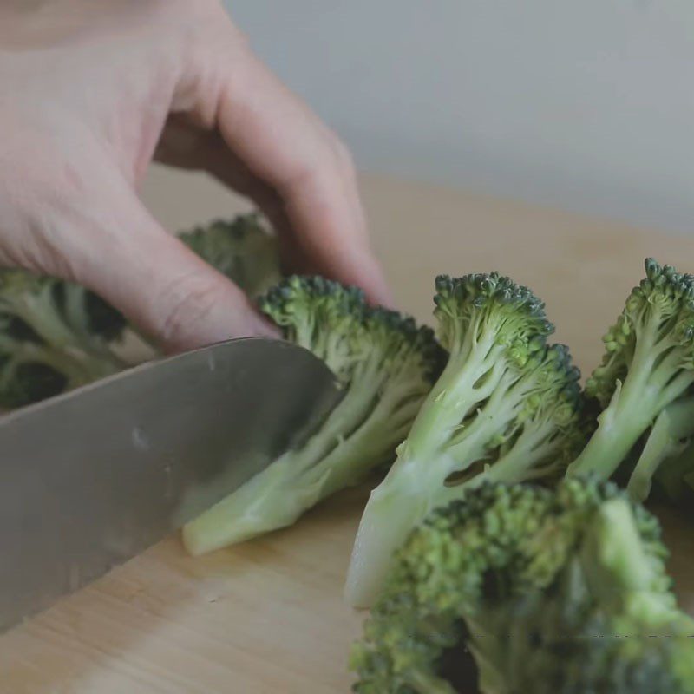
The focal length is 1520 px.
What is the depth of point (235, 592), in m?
0.38
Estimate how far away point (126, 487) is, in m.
0.37
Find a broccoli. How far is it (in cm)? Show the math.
Position in the image: (475, 418)
Endpoints: (358, 605), (543, 306)
Size in the image = sqrt((543 - 358)^2 + (605 - 306)^2) = 352 px
Physical size: about 9.0 cm
Distance = focal length * physical size / size in the image = 1520 * 9.0 / 352 = 38.9 cm
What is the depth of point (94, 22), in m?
0.44
